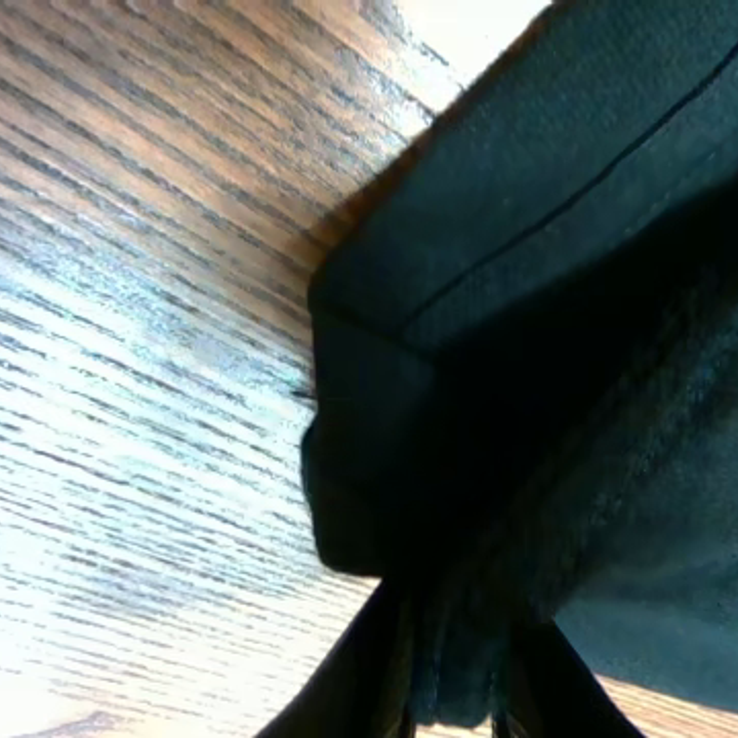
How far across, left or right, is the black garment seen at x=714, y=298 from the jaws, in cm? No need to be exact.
right: 4
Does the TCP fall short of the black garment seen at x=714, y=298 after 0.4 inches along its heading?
Yes
